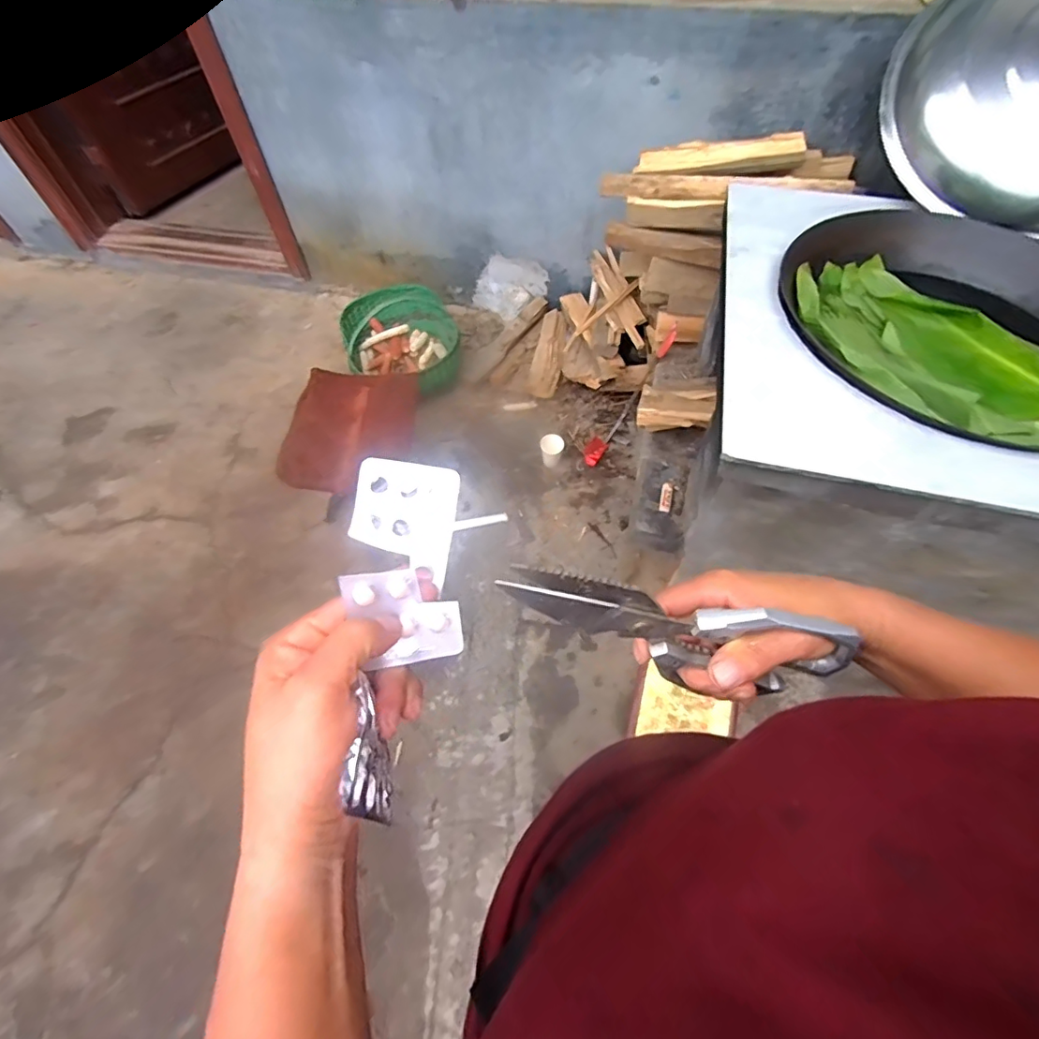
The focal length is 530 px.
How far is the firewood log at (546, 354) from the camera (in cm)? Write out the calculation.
Edge pixels: (559, 310), (538, 399)
Physical span ≈ 31.5 cm
Span in pixels = sqrt((559 - 538)^2 + (399 - 310)^2) = 91 px
Distance from the camera = focal length * physical span / span in pixels = 530 * 31.5 / 91 = 183.5 cm
